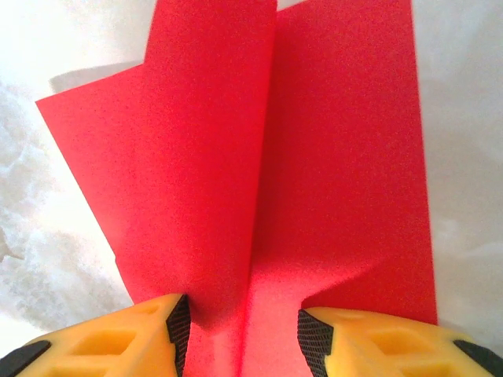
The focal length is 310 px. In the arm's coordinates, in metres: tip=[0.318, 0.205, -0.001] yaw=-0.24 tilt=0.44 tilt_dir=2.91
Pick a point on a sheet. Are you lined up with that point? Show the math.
Sheet: at (338, 157)
Where the gripper would land: (253, 308)
Error right in the picture ≈ 0.019 m
Error up in the picture ≈ 0.051 m
Picture right, in the arm's axes = (cos(yaw), sin(yaw)) = (cos(-0.24), sin(-0.24)) = (0.971, -0.238)
Picture up, in the arm's axes = (-sin(yaw), cos(yaw)) = (0.238, 0.971)
Move = error right * picture right + error up * picture up = 0.019 * (0.971, -0.238) + 0.051 * (0.238, 0.971) = (0.031, 0.045) m
Goal = tip + move = (0.318, 0.205) + (0.031, 0.045) = (0.349, 0.250) m
Distance to move = sqrt(0.031^2 + 0.045^2) = 0.055 m
Lined up (within 0.02 m)? 0.055 >= 0.02, so no
